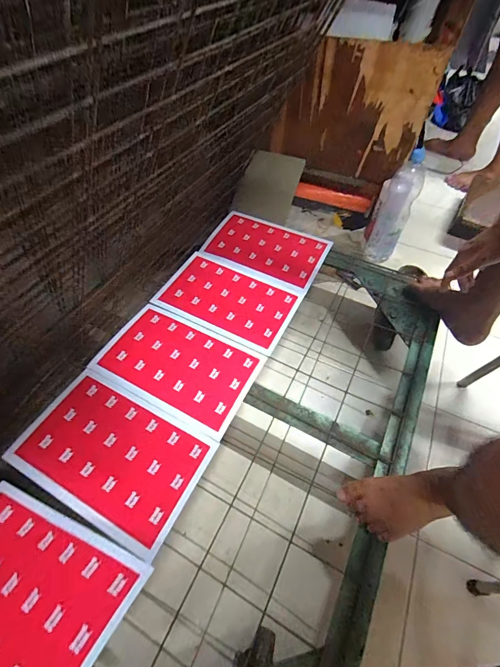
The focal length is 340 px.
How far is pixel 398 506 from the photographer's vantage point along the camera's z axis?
0.547m

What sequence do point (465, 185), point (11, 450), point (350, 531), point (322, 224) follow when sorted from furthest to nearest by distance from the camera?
point (465, 185)
point (322, 224)
point (350, 531)
point (11, 450)

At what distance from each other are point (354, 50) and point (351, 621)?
4.258 ft

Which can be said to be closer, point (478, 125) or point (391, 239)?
point (391, 239)

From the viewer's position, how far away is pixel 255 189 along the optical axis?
127.7 cm

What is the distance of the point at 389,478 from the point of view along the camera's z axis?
570 mm

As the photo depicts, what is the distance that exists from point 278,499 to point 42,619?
0.421 metres

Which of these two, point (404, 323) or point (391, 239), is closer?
point (404, 323)

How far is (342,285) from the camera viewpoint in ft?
3.488

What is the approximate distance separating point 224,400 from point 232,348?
0.129 metres

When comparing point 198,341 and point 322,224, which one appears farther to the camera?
point 322,224

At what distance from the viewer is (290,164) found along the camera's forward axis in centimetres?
123.2

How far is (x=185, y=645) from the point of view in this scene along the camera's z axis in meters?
0.548

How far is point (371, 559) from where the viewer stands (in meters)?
0.547

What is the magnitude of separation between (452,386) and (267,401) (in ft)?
1.687

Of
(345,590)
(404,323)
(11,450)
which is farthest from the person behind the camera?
(404,323)

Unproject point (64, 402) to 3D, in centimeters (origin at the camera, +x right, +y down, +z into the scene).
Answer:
(-37.2, 13.8, 65.3)

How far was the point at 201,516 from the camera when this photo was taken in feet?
2.205

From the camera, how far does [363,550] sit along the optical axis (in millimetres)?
553

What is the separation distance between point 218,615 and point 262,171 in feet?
4.152

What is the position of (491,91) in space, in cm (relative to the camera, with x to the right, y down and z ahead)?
(109.5, -110.2, 157.1)

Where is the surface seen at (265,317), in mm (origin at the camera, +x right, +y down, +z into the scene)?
(36, -40, 813)

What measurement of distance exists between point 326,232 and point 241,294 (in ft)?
1.892
